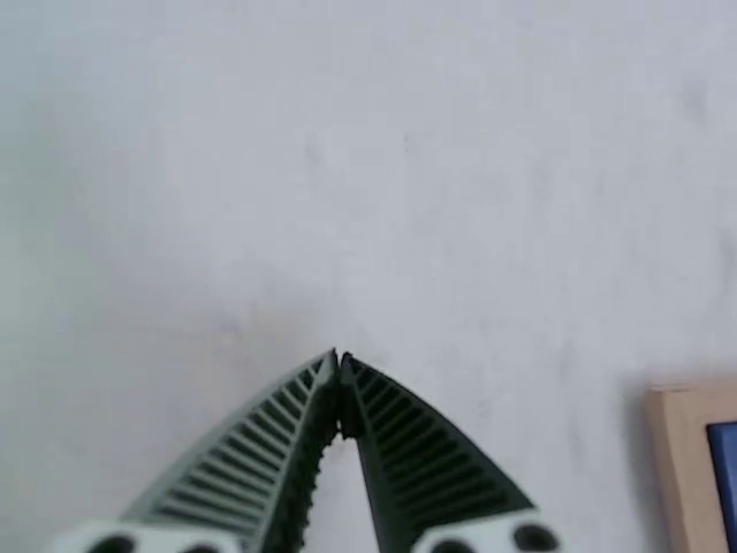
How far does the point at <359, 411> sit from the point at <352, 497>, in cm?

Best guess: 3.8 centimetres.

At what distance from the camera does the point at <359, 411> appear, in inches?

That's 4.2 inches.

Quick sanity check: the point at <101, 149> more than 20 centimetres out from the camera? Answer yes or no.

no

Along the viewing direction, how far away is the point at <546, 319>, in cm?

I'd estimate 13.2 centimetres.

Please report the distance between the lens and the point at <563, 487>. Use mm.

Maybe 128 millimetres.

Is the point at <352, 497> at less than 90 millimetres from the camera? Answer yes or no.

no

